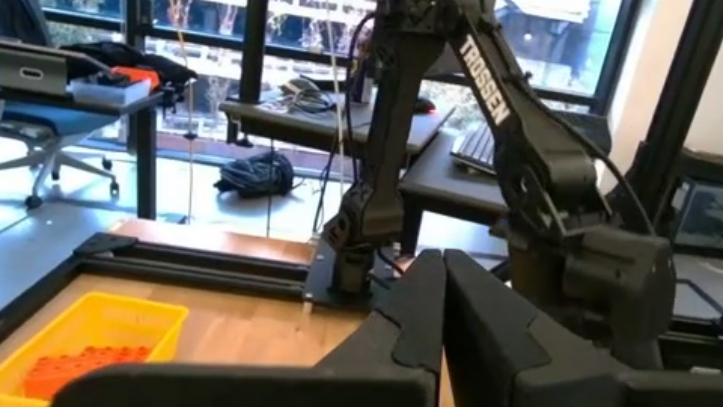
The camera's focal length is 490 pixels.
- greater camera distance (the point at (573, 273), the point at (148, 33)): The point at (148, 33)
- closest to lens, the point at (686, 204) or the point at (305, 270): The point at (305, 270)
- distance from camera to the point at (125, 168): 3.34 m
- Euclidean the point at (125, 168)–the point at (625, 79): 3.35 m
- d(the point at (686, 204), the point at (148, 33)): 3.78 m
